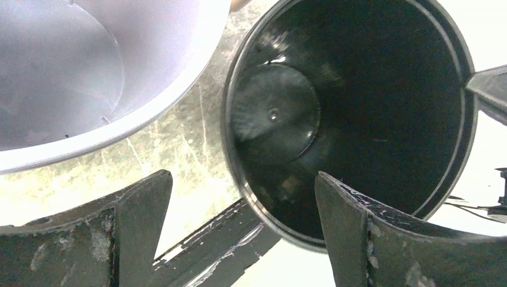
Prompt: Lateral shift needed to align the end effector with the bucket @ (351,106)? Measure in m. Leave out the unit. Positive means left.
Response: -0.136

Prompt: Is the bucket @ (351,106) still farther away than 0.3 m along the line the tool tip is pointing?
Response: No

